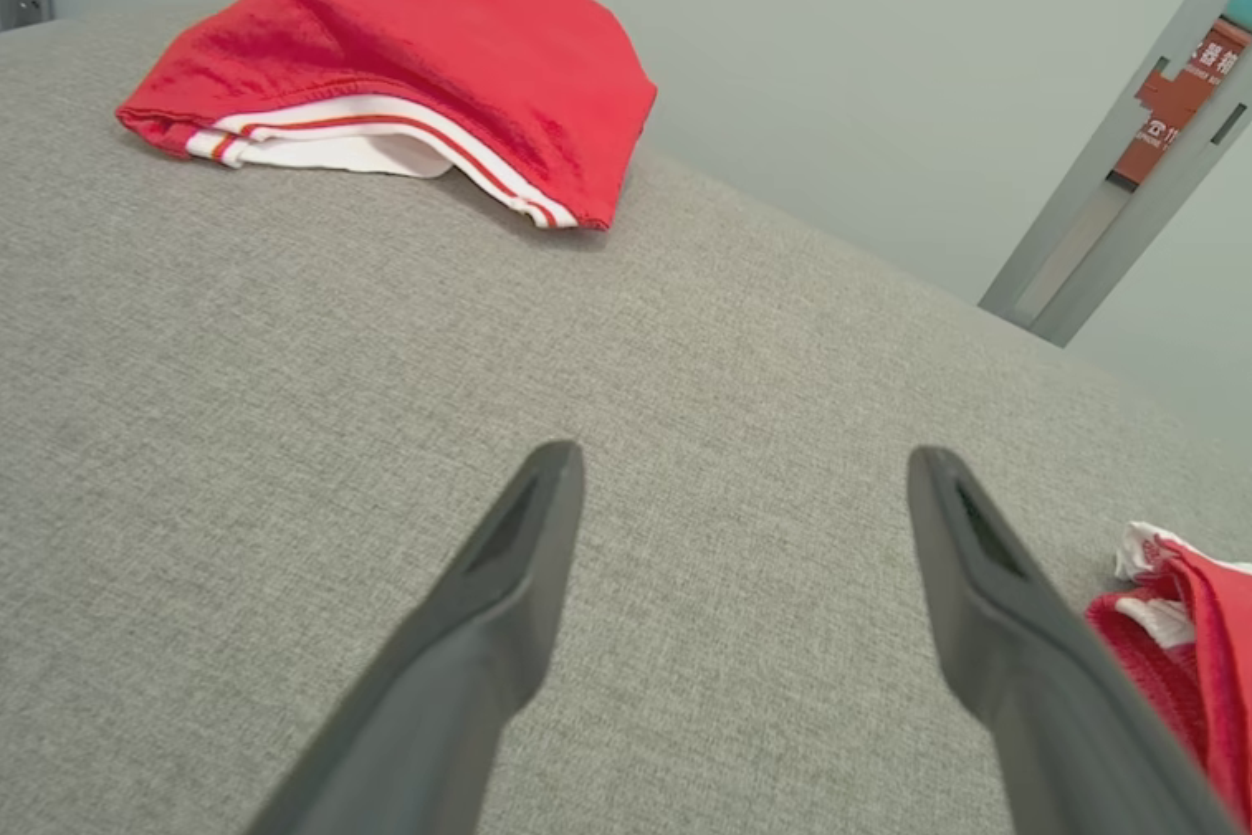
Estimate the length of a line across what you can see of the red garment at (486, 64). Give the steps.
Real size ≈ 17.3 cm
Edges: (219, 14), (654, 97)
Size in pixels = √((654 - 219)² + (97 - 14)²) = 443 px
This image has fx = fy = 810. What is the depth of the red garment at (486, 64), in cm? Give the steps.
Distance from the camera = focal length · real size / size in pixels = 810 · 17.3 / 443 = 31.6 cm
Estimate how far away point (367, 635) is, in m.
0.190
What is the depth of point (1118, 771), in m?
0.064
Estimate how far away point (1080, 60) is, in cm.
63.8
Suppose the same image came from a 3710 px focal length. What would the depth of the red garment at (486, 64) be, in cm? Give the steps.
Distance from the camera = focal length · real size / size in pixels = 3710 · 17.3 / 443 = 144.9 cm
